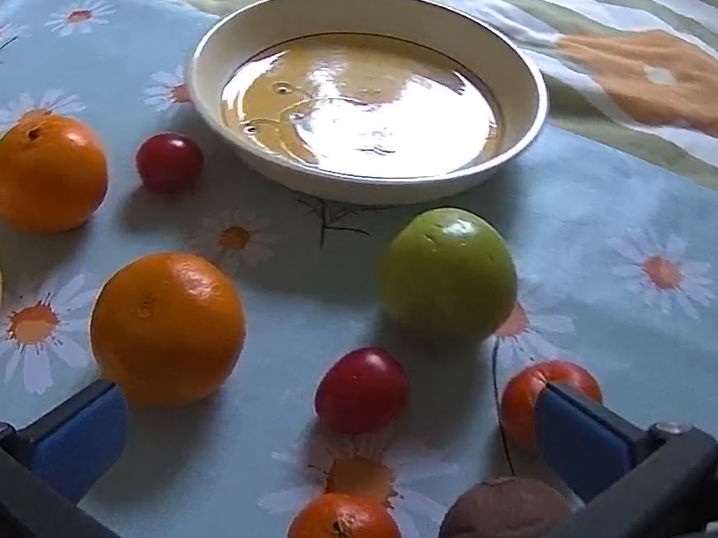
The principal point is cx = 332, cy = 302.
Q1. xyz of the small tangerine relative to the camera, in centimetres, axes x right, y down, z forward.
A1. (0.5, 9.0, 18.6)

